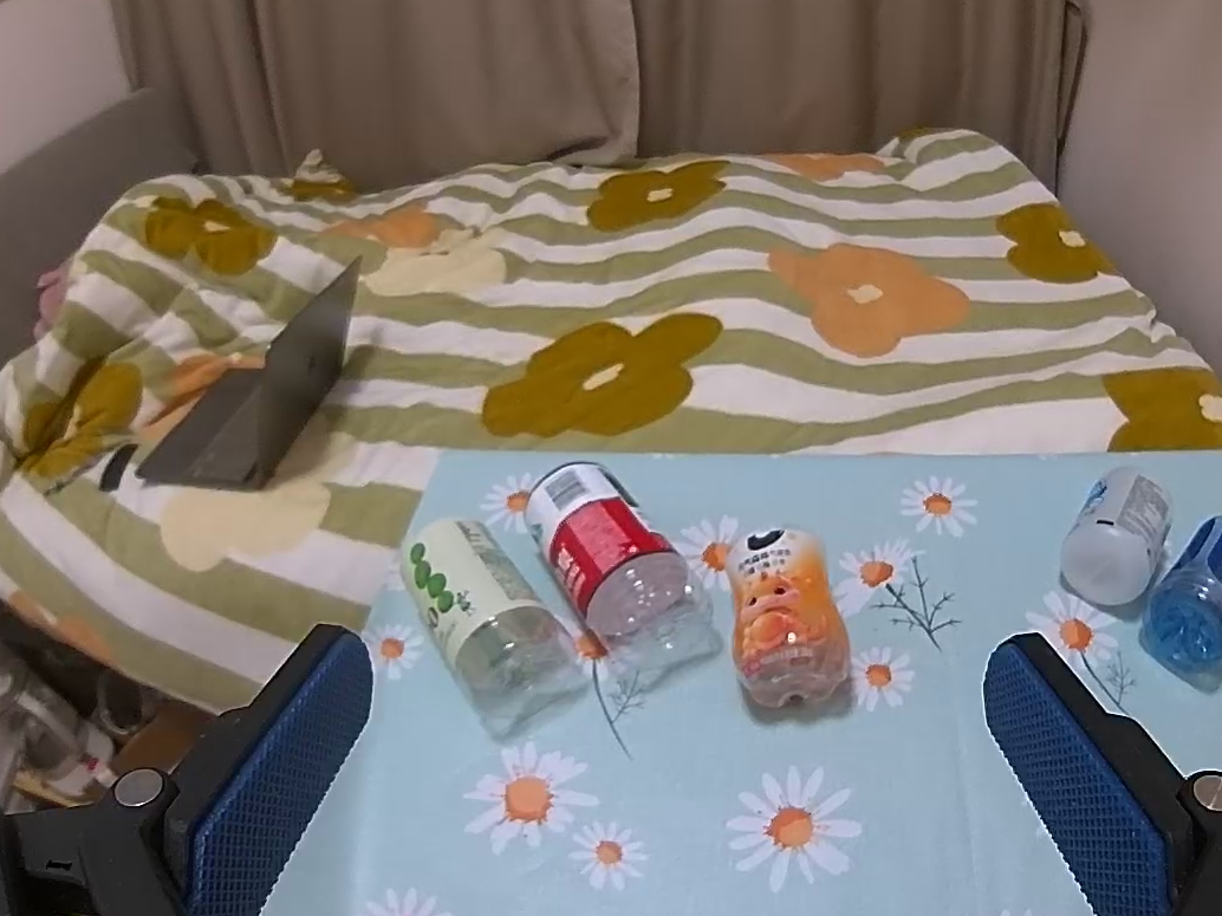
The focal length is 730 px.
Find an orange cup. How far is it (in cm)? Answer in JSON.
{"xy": [788, 619], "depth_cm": 34.3}
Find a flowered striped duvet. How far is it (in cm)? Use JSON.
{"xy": [688, 294], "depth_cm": 98.2}
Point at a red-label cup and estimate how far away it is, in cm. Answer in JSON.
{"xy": [617, 560], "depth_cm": 37.5}
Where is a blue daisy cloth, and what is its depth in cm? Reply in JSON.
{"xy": [806, 885], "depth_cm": 28.8}
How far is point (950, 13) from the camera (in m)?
1.380
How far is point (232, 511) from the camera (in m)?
0.745
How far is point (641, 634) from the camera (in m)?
0.381
